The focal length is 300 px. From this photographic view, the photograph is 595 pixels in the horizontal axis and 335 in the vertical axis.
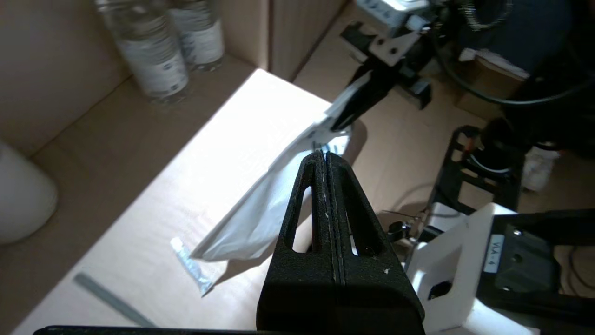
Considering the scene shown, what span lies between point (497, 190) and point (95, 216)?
66.9 centimetres

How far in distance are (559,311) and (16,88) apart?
0.555 m

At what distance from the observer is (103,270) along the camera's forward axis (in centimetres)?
32.9

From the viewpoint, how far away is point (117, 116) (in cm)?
43.1

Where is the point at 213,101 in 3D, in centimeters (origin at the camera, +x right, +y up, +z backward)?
(-12.5, 10.7, -46.0)

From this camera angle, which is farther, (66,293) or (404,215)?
(404,215)

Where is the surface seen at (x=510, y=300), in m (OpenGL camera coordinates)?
(0.178, -0.106, -0.248)

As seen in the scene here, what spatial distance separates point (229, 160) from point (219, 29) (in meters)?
0.197

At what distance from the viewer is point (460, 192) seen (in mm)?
576

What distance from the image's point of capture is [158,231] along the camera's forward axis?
35.6cm

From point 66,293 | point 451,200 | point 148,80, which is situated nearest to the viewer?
point 66,293

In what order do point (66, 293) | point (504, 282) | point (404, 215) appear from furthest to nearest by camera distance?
point (404, 215), point (66, 293), point (504, 282)

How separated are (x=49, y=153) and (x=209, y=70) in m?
0.248

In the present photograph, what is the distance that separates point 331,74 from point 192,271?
1432 millimetres

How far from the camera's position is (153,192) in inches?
14.95

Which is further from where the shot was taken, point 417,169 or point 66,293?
point 417,169

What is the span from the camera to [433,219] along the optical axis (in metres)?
0.537

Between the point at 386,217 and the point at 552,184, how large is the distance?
0.730 meters

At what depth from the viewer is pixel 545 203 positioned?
1200 millimetres

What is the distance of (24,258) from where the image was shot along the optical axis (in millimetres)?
328

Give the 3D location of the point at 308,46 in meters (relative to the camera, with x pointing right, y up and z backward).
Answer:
(0.060, 0.600, -1.446)

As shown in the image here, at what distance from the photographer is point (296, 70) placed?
1.462 meters
